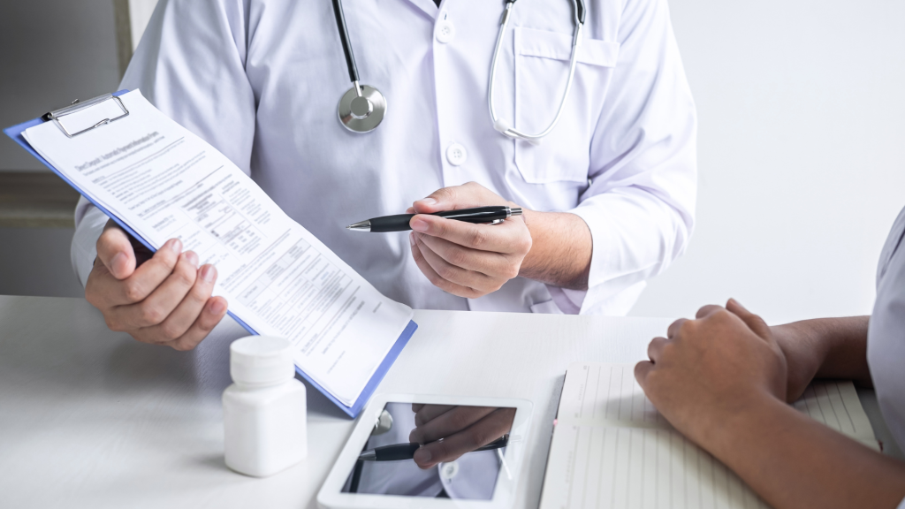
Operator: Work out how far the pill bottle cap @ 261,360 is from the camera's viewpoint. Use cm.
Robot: 54 centimetres
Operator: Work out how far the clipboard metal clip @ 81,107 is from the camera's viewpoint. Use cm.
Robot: 65 centimetres
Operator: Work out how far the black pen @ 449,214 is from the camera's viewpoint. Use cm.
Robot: 74 centimetres
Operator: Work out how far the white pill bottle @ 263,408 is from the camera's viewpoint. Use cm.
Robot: 55 centimetres
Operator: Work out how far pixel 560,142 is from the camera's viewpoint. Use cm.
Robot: 98 centimetres
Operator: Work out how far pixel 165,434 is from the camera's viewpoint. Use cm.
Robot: 61 centimetres
